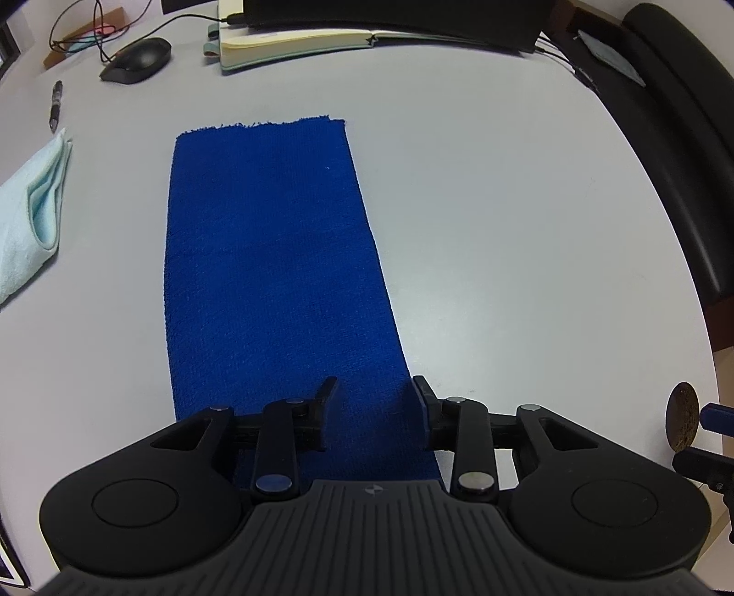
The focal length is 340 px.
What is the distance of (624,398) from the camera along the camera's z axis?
0.189m

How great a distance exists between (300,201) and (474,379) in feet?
0.486

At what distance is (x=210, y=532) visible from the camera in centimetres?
4.4

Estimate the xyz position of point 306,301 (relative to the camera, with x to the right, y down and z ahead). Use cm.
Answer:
(-3.8, 0.0, 18.5)

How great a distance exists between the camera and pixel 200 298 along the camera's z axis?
0.178 metres

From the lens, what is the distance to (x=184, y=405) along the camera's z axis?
0.517 ft

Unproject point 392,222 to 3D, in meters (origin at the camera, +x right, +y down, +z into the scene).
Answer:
(0.010, -0.050, 0.208)

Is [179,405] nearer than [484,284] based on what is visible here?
Yes

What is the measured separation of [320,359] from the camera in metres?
0.175

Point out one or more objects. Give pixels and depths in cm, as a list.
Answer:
- blue towel (271, 257): 19.1 cm

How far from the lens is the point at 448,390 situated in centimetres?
18.0

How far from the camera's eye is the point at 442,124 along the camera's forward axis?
0.243 meters

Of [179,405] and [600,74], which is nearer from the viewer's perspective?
[179,405]

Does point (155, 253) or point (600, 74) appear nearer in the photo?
point (155, 253)

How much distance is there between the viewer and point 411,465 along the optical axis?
16.2cm

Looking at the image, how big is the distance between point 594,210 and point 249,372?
0.914ft

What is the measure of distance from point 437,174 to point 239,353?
171 mm

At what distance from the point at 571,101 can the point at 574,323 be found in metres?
0.262
